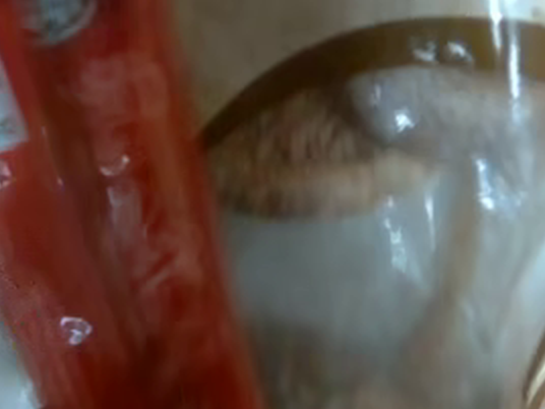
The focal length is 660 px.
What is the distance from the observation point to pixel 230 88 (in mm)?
94

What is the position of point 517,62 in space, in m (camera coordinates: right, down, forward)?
(0.035, -0.020, 0.092)

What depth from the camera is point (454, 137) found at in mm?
95

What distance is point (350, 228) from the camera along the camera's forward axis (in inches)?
3.79

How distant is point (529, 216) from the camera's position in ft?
0.32

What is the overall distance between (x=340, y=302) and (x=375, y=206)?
0.01 metres

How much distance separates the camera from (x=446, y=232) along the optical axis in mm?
97

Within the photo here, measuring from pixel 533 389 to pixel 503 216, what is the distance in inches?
1.26

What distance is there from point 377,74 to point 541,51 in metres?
0.02

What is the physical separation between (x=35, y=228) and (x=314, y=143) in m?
0.04

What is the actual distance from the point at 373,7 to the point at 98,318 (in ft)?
0.18

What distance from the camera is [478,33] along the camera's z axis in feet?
0.30

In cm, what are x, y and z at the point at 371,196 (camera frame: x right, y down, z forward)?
(1.4, -0.1, 9.6)

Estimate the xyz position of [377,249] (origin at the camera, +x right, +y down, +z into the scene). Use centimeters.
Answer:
(1.6, 0.7, 9.7)

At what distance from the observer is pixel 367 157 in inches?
3.75

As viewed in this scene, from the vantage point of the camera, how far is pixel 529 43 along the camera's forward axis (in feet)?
0.30

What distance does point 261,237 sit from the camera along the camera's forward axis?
97 mm
